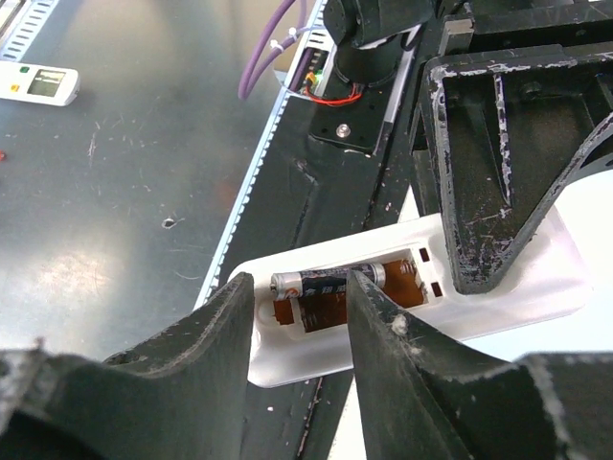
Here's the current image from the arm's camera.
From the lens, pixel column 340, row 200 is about 16.1 inches away.
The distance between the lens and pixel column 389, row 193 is 16.3 inches.
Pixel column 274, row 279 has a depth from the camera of 5.8 inches.
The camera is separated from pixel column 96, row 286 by 15.7 inches.
